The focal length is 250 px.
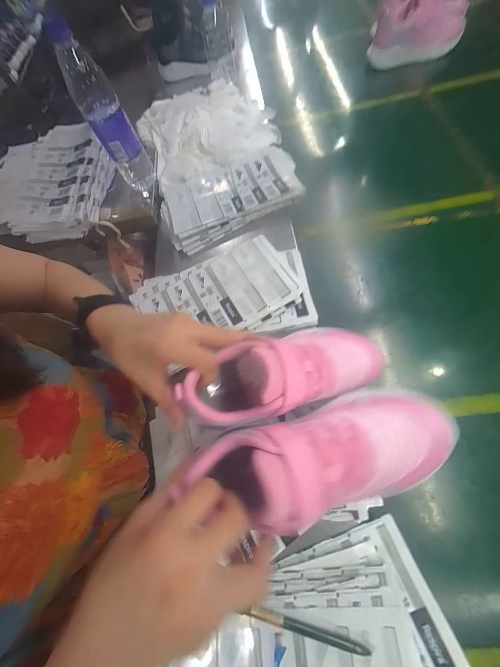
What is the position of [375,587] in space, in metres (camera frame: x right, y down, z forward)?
(0.126, 0.255, 0.251)

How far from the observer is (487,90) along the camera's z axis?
581 mm

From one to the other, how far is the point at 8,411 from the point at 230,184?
1.631 ft

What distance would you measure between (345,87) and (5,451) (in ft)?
3.943

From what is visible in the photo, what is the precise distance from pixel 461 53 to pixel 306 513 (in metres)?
1.264

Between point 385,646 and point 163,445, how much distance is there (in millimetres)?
300

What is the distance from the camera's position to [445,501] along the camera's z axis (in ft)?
0.982

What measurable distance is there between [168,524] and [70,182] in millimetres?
590

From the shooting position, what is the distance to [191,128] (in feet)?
1.804

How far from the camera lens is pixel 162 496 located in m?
0.194

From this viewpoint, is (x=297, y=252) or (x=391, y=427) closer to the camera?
(x=391, y=427)

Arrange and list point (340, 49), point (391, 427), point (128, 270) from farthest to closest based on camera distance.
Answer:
point (340, 49) > point (128, 270) > point (391, 427)

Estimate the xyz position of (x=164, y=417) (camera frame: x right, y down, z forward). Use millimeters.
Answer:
(-119, 117, 350)

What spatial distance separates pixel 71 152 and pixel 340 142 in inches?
28.11

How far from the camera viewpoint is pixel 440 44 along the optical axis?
62.7 cm

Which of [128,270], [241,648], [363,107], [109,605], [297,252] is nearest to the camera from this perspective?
[109,605]

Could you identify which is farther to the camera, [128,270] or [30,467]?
[128,270]

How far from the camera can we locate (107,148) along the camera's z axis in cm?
44.5

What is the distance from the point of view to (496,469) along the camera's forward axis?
313 mm

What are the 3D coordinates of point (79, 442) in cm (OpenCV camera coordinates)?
(-16.4, 10.5, 24.0)

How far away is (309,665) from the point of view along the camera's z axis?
0.782ft

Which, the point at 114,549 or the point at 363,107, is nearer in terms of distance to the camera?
the point at 114,549

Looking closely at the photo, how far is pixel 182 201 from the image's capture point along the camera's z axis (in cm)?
51.6
